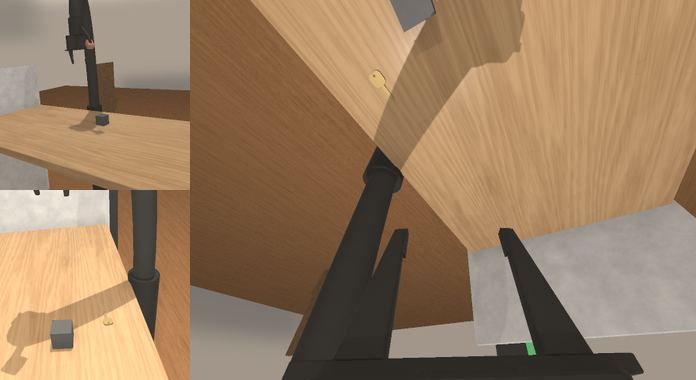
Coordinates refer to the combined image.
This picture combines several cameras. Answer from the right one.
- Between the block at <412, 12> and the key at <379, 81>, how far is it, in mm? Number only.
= 116
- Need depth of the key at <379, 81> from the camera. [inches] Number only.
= 12.4
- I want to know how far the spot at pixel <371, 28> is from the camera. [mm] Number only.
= 272
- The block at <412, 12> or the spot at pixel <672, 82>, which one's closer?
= block at <412, 12>
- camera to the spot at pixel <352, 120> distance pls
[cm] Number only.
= 102.5
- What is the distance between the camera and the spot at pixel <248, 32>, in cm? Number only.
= 77.3
